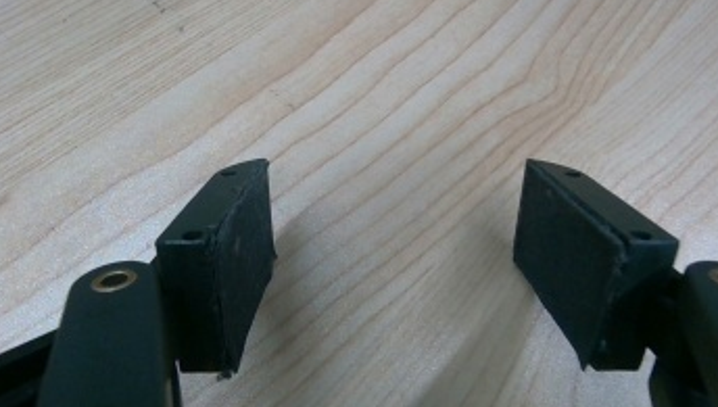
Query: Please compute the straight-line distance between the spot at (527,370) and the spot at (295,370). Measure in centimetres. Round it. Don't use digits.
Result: five centimetres
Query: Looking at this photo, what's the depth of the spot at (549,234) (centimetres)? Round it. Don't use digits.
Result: seven centimetres
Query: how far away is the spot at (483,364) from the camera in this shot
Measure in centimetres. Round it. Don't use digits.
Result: nine centimetres
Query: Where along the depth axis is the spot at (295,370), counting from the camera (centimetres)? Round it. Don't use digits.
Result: nine centimetres
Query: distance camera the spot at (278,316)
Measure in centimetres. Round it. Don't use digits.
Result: ten centimetres
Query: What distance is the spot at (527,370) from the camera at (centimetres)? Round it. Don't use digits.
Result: nine centimetres
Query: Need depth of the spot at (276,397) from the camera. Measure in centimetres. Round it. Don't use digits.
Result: nine centimetres
